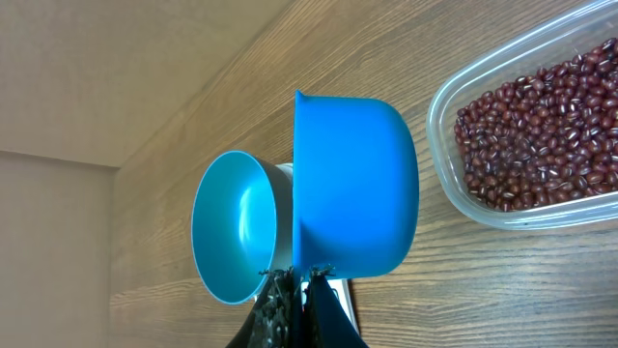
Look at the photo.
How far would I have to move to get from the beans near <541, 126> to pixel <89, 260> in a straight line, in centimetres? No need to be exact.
~102 centimetres
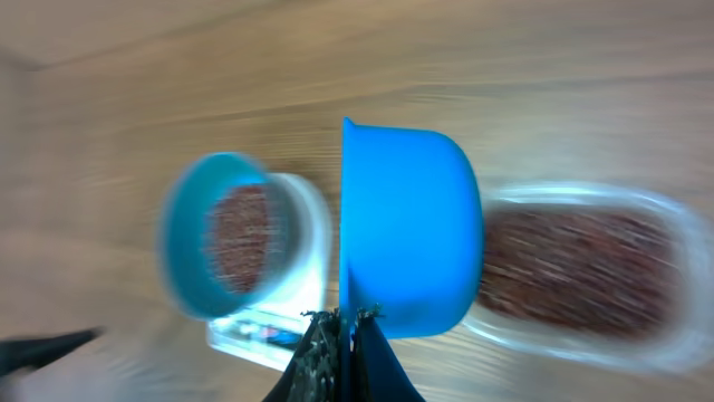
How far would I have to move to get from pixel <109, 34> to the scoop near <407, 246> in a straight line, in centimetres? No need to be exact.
~79 centimetres
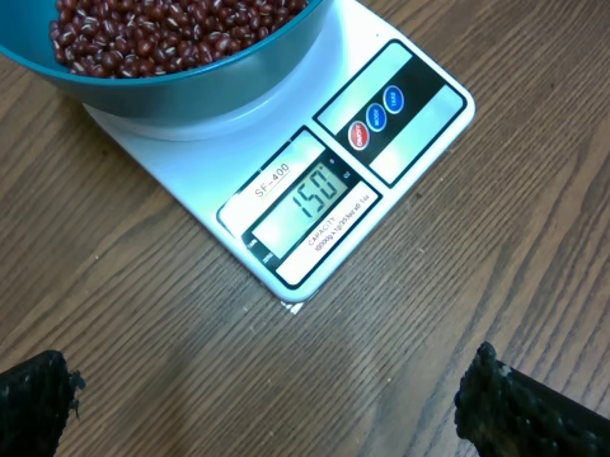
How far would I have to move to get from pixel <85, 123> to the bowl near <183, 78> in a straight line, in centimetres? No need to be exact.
~14 centimetres
